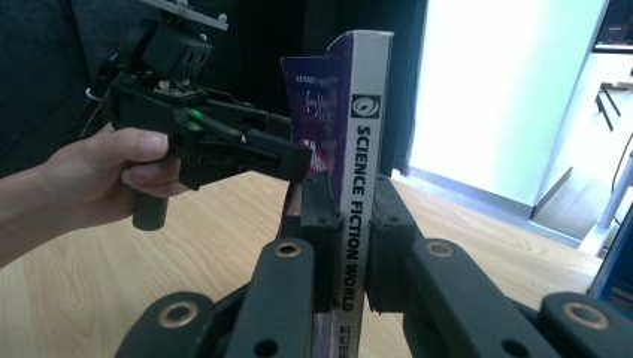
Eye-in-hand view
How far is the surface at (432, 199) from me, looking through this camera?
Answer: Around 0.55m.
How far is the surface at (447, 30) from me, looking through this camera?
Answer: Around 1.70m.
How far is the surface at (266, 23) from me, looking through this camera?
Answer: Around 1.34m.
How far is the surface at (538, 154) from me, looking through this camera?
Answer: Around 1.55m.
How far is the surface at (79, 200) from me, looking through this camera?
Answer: Around 0.23m.
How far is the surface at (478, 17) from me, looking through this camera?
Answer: Around 1.57m.
